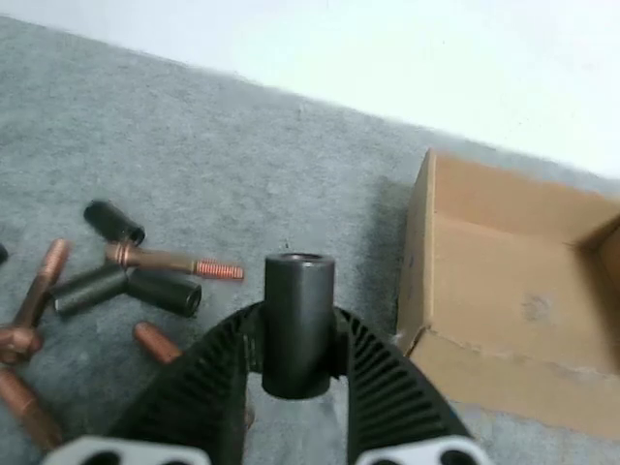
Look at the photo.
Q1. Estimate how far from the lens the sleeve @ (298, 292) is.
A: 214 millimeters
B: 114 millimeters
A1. B: 114 millimeters

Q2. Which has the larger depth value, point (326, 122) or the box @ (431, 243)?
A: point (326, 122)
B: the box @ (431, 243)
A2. A: point (326, 122)

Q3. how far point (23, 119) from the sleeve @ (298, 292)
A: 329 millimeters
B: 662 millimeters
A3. A: 329 millimeters

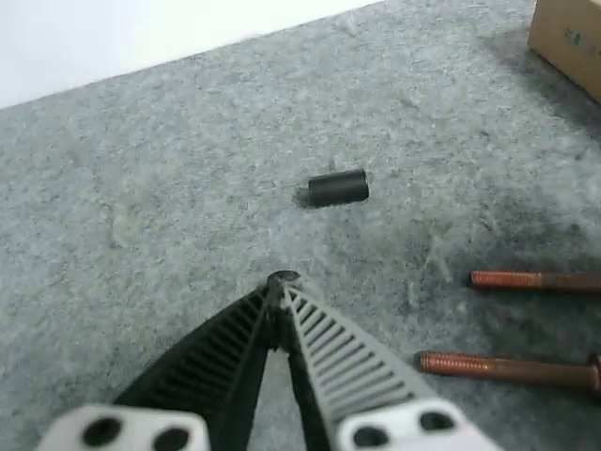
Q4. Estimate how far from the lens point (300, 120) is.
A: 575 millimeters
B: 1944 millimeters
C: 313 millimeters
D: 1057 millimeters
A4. C: 313 millimeters

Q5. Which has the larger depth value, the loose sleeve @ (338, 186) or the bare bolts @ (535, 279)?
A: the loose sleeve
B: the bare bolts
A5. A: the loose sleeve

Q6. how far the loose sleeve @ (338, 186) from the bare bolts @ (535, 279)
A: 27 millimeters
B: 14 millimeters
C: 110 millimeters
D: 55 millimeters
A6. C: 110 millimeters

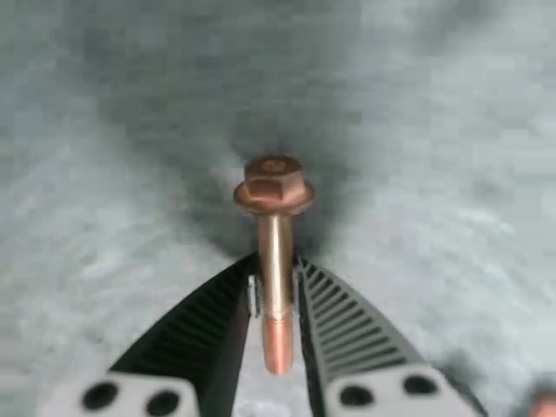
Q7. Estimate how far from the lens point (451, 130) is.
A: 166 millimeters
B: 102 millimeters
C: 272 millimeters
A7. B: 102 millimeters

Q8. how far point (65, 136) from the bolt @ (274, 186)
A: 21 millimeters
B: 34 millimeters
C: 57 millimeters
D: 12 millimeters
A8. C: 57 millimeters

